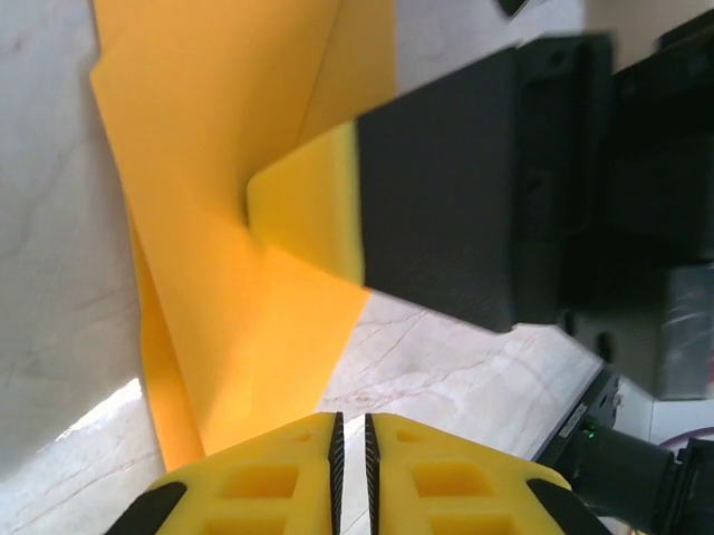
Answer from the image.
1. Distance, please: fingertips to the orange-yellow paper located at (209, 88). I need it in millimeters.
88 millimeters
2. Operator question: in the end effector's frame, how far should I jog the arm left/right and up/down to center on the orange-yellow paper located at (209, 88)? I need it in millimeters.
left: 35 millimeters, then up: 65 millimeters
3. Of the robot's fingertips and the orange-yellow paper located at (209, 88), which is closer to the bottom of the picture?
the robot's fingertips
